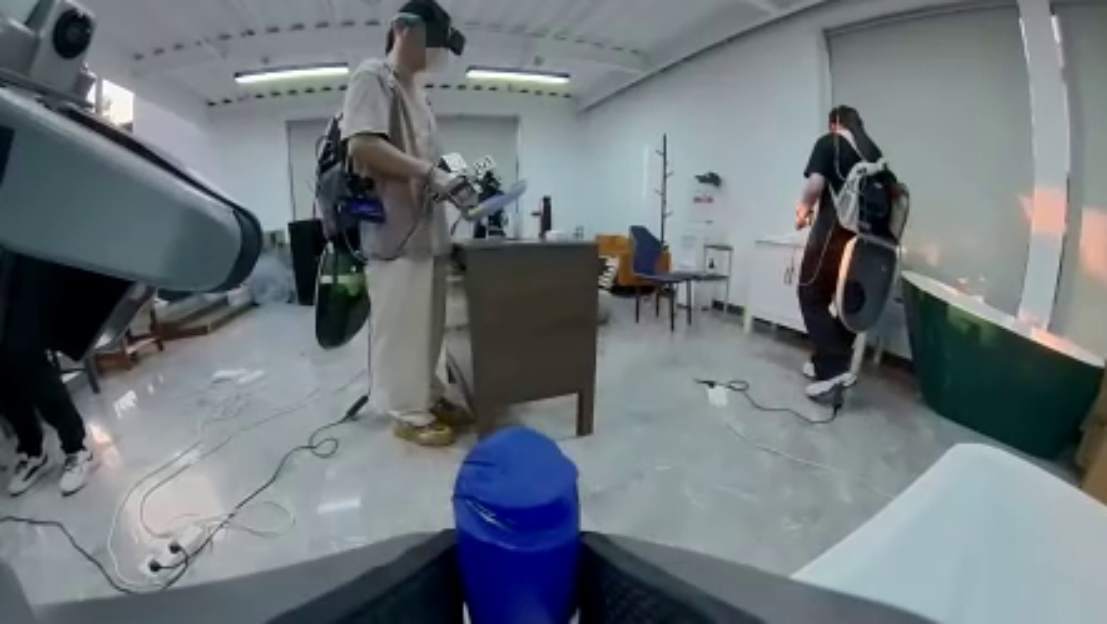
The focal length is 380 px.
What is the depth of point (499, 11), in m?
2.835
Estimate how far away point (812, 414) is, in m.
1.538
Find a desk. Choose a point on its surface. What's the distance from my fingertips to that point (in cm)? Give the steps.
Where the fingertips would meet: at (506, 529), depth: about 10.7 cm
Desk: at (532, 317), depth: about 127.2 cm
Ahead = object depth - fingertip depth = 127.2 - 10.7 = 116.5 cm
Right of the fingertips: about 1.5 cm
Down from the fingertips: about -16.7 cm
Distance = sqrt(ahead^2 + right^2 + down^2) = sqrt(116.5^2 + 1.5^2 + (-16.7)^2) = 117.7 cm
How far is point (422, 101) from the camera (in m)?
1.151
